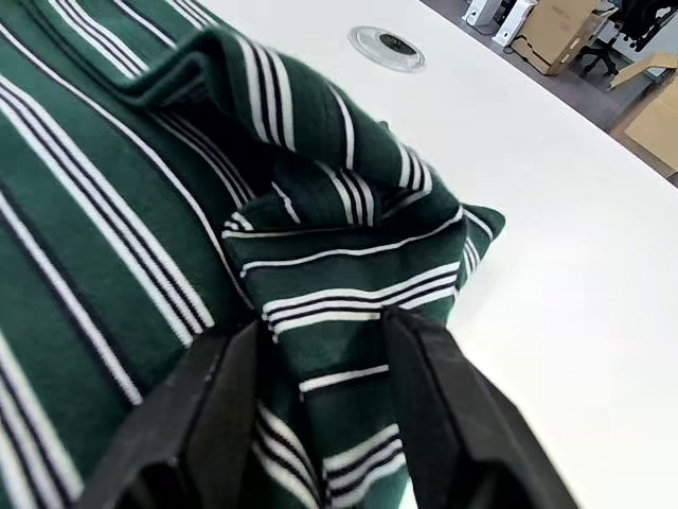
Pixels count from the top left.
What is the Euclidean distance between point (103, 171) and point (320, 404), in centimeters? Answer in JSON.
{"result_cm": 9.5}

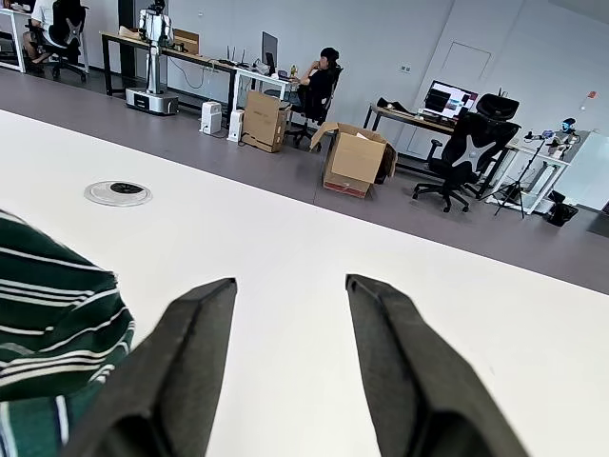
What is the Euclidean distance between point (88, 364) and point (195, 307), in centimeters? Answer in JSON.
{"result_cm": 11.2}

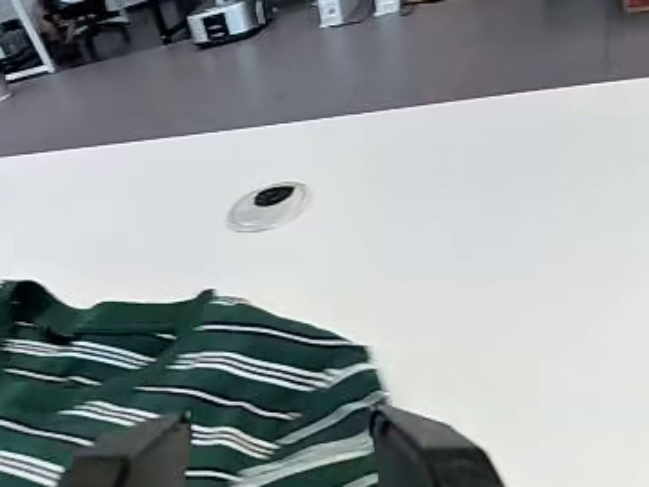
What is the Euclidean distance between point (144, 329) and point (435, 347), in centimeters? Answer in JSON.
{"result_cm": 15.5}

